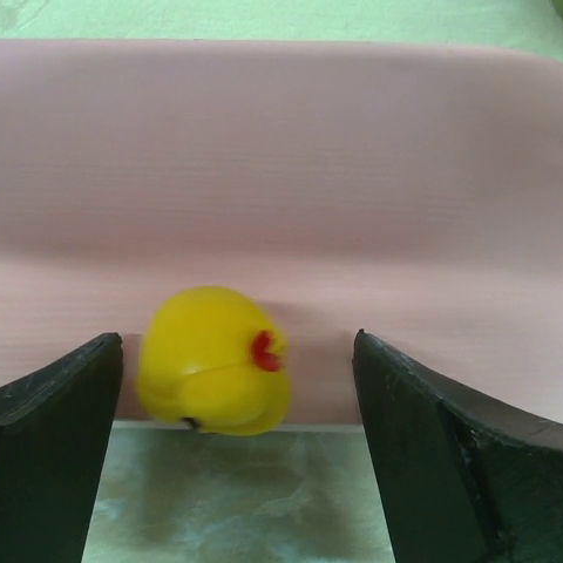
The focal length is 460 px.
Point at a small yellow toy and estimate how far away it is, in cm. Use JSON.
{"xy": [211, 374], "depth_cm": 11.9}
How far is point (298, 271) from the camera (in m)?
0.167
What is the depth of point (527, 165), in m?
0.187
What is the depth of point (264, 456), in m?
0.167
